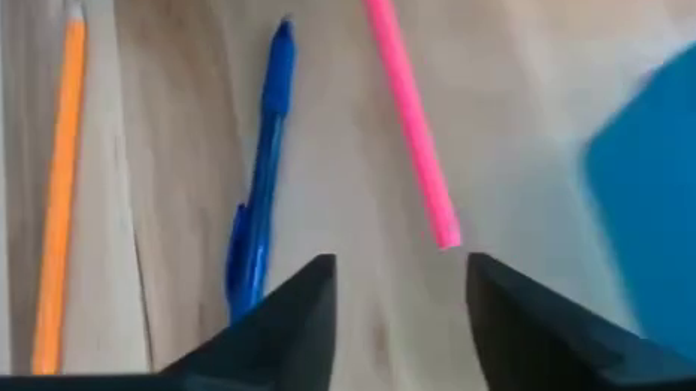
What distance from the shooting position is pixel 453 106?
0.695 ft

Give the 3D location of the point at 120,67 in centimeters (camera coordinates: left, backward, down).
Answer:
(9.3, -20.0, -5.2)

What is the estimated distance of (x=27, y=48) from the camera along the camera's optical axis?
0.20 meters

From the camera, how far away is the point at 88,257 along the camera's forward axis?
0.18 meters

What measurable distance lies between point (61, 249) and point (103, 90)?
65 millimetres

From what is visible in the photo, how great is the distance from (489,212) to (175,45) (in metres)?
0.15

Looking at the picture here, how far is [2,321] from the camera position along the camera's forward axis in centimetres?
17.2

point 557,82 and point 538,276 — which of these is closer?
point 538,276

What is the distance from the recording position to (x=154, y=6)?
208mm

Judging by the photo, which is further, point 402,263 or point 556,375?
point 402,263

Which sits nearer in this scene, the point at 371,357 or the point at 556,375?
the point at 556,375

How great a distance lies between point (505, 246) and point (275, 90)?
114 millimetres

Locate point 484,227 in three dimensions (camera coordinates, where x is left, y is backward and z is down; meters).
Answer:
(-0.057, -0.200, 0.013)

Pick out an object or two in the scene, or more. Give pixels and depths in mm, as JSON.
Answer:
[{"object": "orange pencil", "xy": [58, 205], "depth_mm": 180}]

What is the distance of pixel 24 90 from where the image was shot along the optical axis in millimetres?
194

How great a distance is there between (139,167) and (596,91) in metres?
0.20

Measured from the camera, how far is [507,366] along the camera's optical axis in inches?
3.25

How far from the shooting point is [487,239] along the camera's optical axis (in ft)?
0.65
